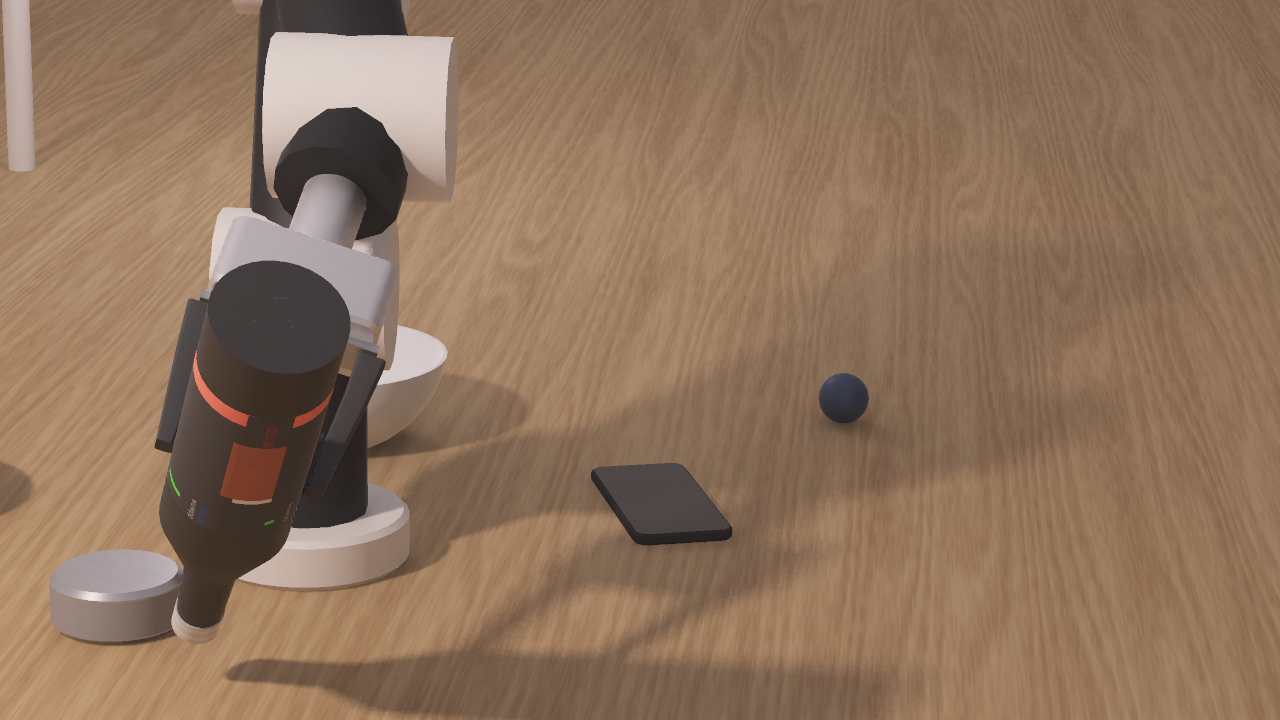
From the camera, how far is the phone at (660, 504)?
2.03 m.
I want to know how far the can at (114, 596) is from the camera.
I'd estimate 1.77 m.
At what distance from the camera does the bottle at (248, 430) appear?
That's 1.50 m.
